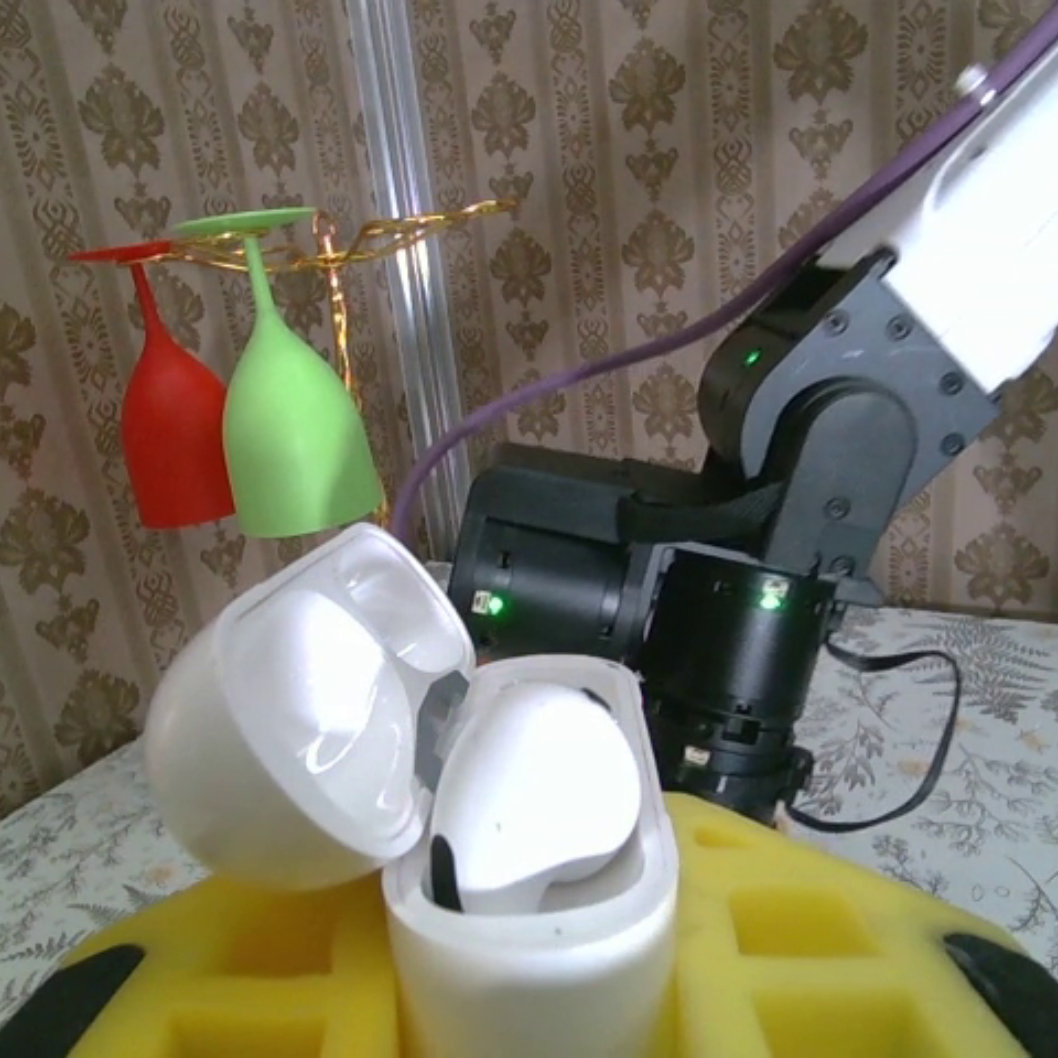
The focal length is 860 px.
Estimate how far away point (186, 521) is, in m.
0.533
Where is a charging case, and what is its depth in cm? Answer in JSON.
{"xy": [305, 721], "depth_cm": 6.1}
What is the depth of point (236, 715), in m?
0.052
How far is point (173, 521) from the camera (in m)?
0.534
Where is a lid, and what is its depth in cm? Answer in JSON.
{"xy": [344, 660], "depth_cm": 7.3}
